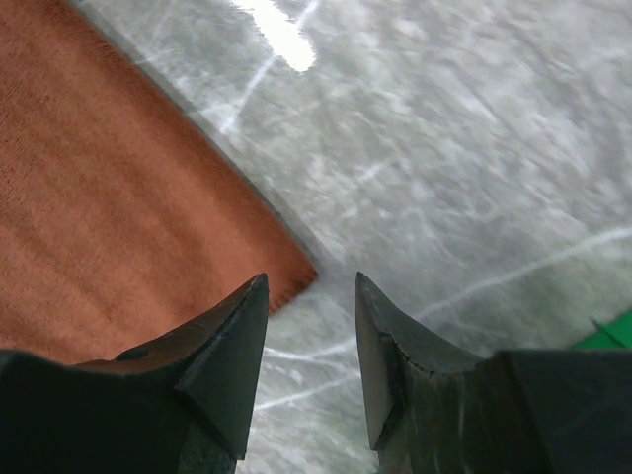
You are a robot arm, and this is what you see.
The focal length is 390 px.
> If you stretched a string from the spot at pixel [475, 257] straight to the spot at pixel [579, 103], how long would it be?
7.8 centimeters
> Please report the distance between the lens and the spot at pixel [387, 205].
17.9 centimeters
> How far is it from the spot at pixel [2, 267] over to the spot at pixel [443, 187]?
22.1 centimeters
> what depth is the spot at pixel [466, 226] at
18.0 centimeters
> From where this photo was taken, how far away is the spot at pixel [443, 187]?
17.5 centimeters
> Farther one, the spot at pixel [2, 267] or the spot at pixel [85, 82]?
the spot at pixel [2, 267]
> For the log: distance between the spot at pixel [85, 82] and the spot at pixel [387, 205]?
14.1 centimeters
